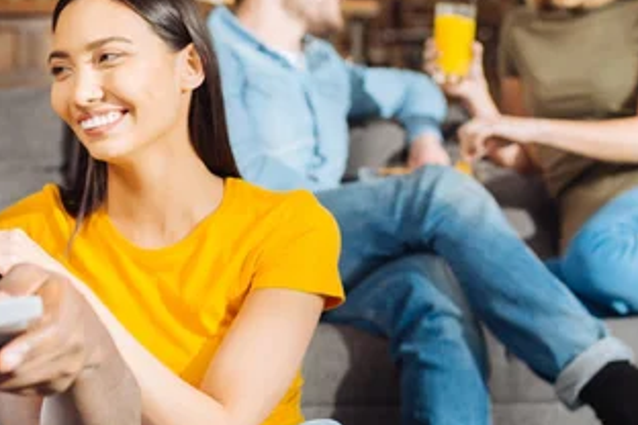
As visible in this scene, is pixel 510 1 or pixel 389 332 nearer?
pixel 389 332

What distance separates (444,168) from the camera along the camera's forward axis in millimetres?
2152

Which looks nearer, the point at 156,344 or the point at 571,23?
the point at 156,344

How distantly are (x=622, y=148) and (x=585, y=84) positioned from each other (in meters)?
0.20

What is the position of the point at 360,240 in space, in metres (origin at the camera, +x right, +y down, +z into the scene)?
(0.07, 0.04, 2.12)

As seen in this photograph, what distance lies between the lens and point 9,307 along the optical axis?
766 millimetres

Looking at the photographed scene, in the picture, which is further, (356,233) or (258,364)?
(356,233)

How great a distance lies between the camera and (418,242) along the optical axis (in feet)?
6.85

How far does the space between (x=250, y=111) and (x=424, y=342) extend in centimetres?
68

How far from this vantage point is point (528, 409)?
2207mm

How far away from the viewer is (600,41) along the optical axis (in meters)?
2.55

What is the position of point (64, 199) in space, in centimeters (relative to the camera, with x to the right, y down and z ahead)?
(-29, -1, 146)

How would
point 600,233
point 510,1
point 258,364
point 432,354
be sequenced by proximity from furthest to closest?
point 510,1, point 600,233, point 432,354, point 258,364

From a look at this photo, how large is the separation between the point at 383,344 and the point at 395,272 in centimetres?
15

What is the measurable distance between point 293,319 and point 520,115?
1514 millimetres

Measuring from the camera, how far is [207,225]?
1.40 meters

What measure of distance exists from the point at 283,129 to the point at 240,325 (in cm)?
119

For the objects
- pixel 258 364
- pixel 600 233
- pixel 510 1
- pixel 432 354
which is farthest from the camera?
pixel 510 1

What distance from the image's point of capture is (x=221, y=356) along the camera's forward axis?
1.27m

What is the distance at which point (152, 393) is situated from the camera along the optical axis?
116 cm

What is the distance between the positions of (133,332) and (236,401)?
0.16m

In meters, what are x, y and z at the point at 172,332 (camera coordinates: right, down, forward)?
(-0.15, 0.12, 1.35)

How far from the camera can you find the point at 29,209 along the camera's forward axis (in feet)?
4.76
